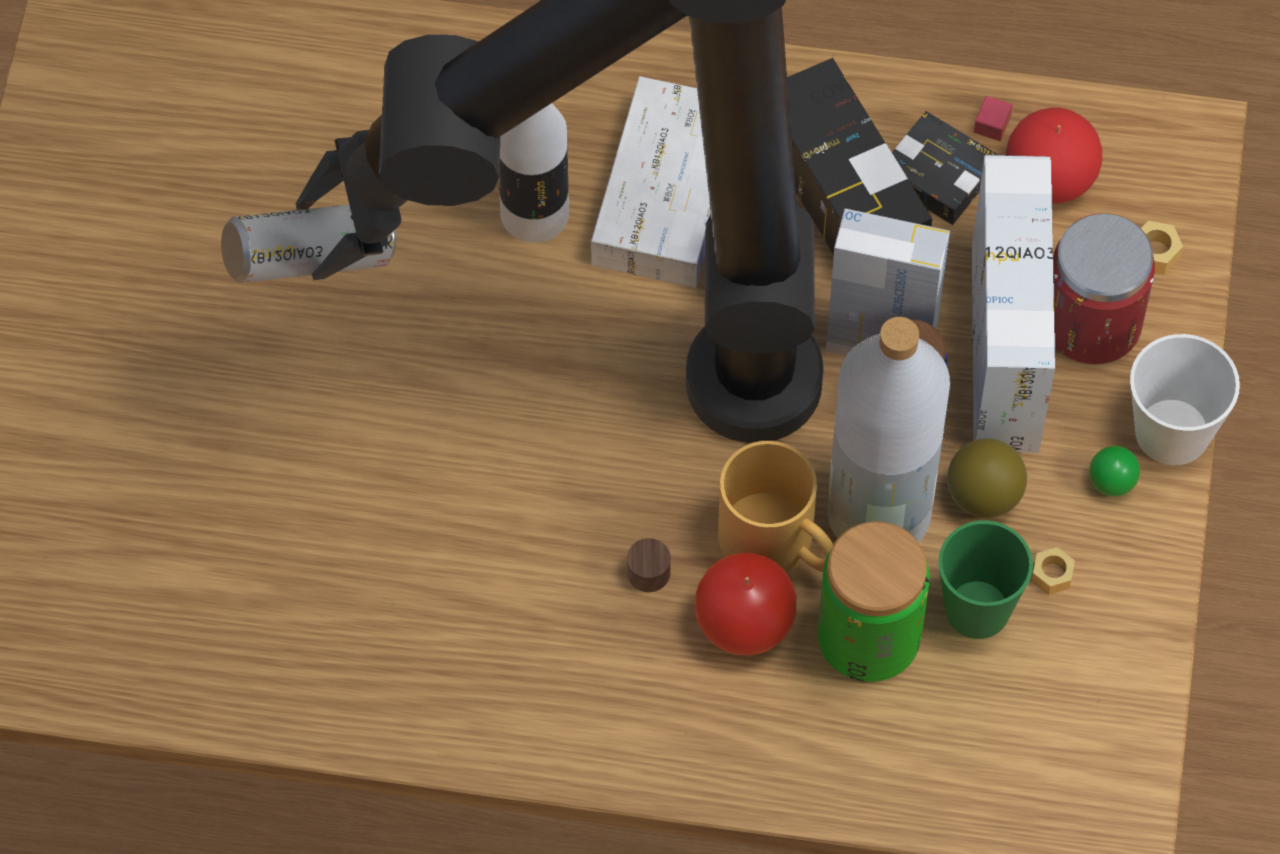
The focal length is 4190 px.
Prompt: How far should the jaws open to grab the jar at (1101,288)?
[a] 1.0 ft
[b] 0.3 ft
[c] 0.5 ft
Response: b

